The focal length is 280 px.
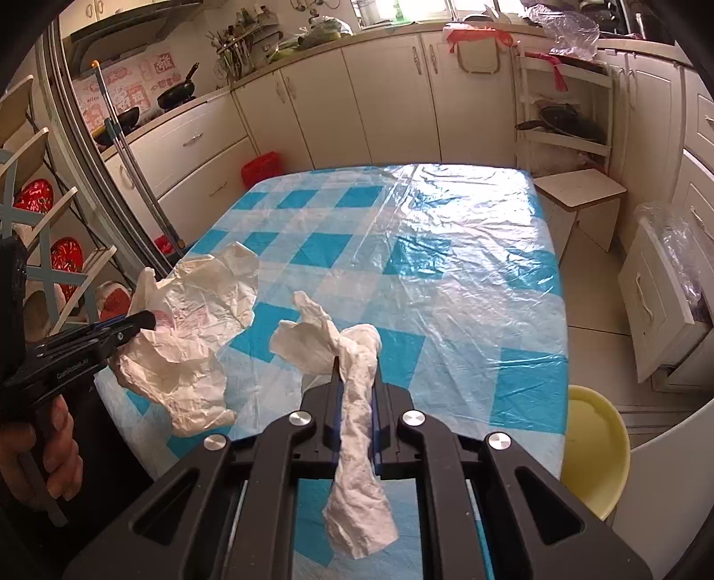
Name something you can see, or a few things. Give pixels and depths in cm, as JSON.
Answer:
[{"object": "twisted white tissue", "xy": [353, 402], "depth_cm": 9.0}]

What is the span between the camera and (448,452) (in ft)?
0.199

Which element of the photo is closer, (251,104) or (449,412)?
(449,412)

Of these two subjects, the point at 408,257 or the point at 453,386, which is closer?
the point at 453,386

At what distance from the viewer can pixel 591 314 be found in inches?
22.07

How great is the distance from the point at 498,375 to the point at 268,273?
24.5 cm

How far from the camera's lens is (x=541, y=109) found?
0.682 metres

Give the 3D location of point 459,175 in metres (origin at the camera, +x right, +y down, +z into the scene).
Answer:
(0.144, -0.173, 0.339)

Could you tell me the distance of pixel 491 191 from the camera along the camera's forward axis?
29.6 centimetres

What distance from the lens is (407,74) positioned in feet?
2.890

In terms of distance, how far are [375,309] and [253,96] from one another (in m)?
1.619

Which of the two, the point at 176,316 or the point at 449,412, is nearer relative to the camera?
the point at 449,412

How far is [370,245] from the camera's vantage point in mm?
280

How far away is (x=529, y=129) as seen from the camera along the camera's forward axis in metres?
0.663

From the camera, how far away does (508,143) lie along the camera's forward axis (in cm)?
94.0

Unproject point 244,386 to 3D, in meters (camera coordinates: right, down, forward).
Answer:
(-0.089, 0.070, 0.198)

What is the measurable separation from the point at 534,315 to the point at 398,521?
0.167 m

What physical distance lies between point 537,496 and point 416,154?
140.1cm
